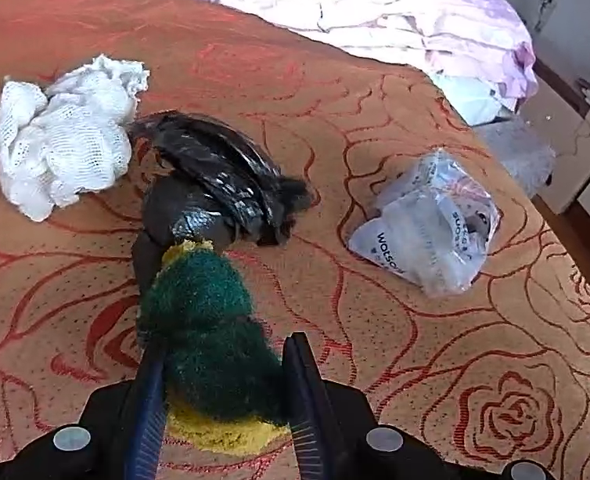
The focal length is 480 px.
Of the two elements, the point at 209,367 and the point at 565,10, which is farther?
the point at 565,10

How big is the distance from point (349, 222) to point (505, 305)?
94 millimetres

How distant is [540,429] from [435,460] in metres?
0.155

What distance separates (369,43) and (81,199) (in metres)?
0.670

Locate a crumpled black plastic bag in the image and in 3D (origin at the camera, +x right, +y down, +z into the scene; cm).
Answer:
[216, 189], at (-2.5, -1.6, 15.5)

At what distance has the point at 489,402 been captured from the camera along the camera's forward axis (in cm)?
18.8

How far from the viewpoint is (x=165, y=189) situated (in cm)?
15.4

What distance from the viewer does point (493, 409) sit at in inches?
7.34

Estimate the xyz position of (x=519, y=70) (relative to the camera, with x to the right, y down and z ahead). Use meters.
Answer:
(0.555, -0.400, 1.029)

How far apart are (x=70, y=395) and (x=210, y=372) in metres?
0.056

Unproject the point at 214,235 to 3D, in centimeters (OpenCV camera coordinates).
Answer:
(-2.6, -0.2, 15.7)

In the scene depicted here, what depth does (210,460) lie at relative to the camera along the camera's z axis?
0.443 feet

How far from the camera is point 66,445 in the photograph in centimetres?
6.8

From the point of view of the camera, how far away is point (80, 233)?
0.172 meters

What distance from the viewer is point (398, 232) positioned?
20.7 cm

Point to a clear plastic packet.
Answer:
(431, 229)

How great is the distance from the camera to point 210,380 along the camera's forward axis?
0.108 meters

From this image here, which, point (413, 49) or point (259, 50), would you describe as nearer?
point (259, 50)

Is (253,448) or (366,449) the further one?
(253,448)

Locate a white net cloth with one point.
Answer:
(67,135)
